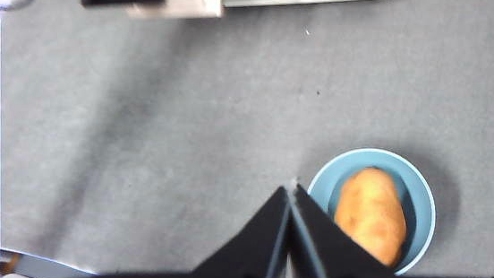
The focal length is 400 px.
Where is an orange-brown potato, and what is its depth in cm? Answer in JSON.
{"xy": [369, 214], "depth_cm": 36.1}
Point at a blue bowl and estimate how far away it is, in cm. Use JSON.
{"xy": [414, 192], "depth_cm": 38.1}
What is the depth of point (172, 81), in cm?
60.8
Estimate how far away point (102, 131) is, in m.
0.616
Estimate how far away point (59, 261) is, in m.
0.542
